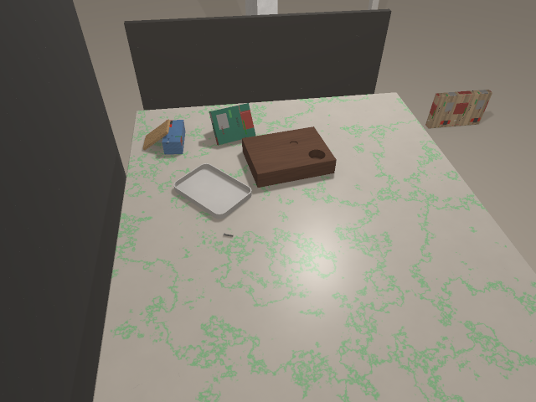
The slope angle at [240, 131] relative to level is 57°.
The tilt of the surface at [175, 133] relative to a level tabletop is 0°.
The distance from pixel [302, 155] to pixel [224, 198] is 23 cm.
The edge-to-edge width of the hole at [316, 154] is 4 cm.
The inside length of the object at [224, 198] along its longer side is 16 cm.
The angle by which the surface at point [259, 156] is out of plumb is 90°.
